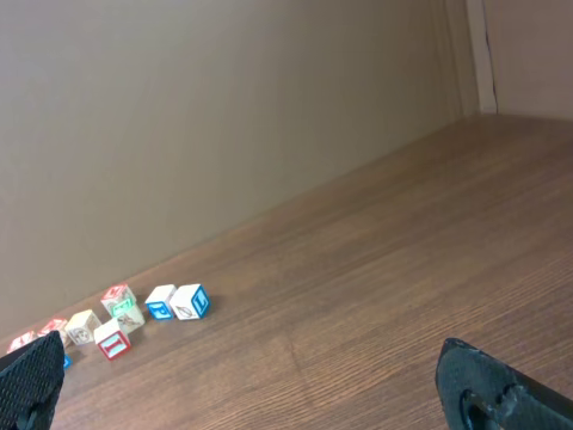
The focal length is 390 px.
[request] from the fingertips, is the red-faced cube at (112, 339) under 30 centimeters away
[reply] no
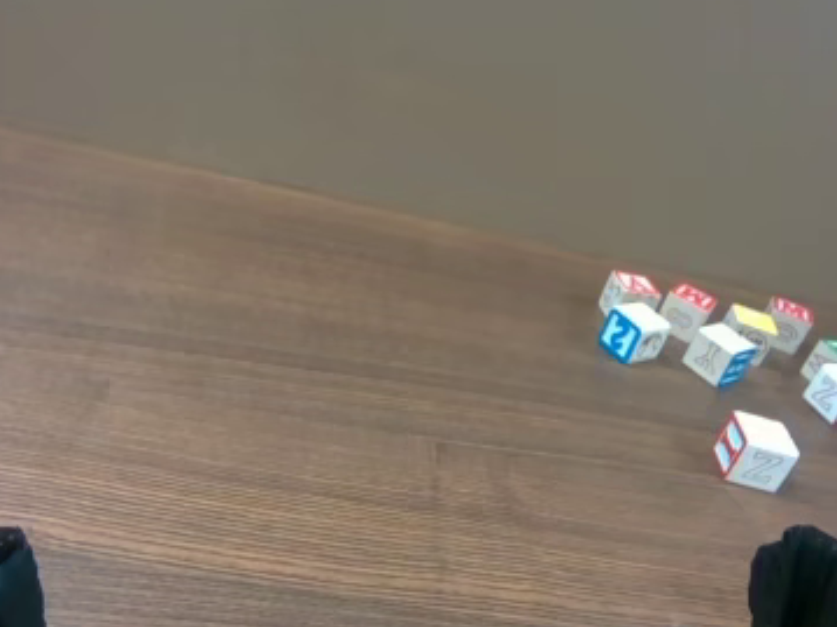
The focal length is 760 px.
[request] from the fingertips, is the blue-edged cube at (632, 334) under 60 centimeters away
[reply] yes
